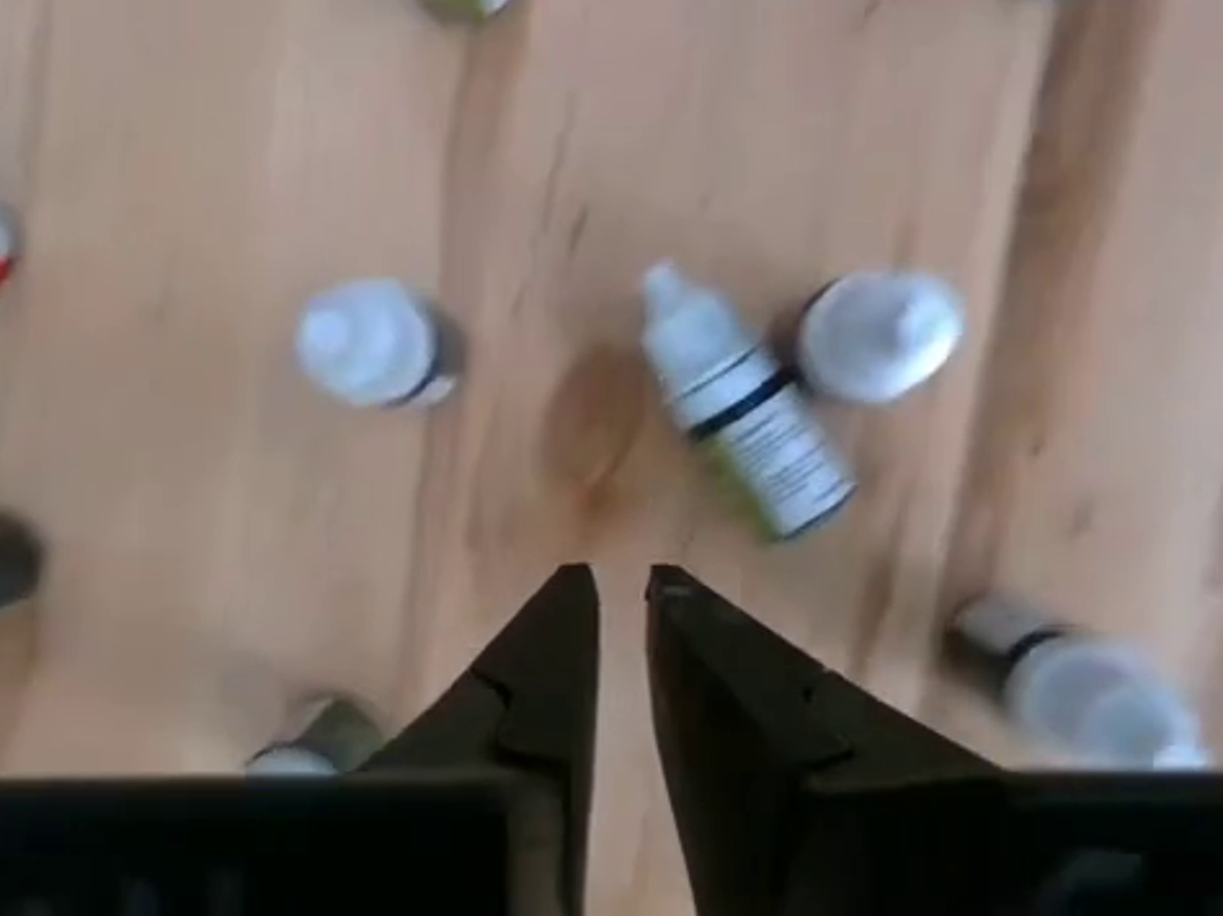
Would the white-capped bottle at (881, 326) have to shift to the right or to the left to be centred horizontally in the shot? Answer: Left
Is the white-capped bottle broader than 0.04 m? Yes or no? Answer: No
